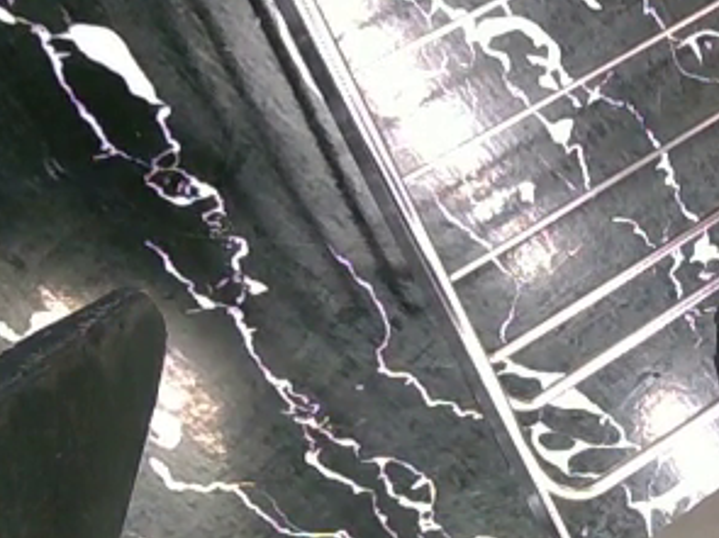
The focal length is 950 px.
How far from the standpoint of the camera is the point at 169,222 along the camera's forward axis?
0.25 metres

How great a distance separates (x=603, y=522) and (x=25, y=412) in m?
0.26

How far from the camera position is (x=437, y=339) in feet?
0.94

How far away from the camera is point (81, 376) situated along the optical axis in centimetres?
12.0

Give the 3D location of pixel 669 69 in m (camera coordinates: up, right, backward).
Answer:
(0.062, 0.096, -0.282)

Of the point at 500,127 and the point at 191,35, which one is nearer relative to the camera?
the point at 191,35

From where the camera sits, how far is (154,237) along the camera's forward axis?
25.3cm

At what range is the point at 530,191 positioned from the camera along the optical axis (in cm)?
28.1

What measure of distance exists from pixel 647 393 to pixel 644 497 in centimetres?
4.0

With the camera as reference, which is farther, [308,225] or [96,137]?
[308,225]

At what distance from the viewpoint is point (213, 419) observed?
273mm

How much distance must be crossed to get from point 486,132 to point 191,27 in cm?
8.7

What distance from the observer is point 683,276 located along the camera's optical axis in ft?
1.01

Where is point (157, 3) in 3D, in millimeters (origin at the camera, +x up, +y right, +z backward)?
(66, -50, -236)

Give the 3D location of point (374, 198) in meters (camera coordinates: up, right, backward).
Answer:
(0.020, 0.004, -0.267)

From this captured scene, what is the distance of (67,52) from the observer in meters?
0.23

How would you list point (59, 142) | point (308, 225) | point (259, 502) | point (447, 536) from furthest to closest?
point (447, 536), point (259, 502), point (308, 225), point (59, 142)

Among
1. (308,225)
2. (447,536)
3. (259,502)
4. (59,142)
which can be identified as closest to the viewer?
(59,142)

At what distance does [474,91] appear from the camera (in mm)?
266

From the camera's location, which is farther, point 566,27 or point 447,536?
point 447,536

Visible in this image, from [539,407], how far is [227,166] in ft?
0.42

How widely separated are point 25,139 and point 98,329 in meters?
0.13

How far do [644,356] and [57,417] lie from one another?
9.31 inches
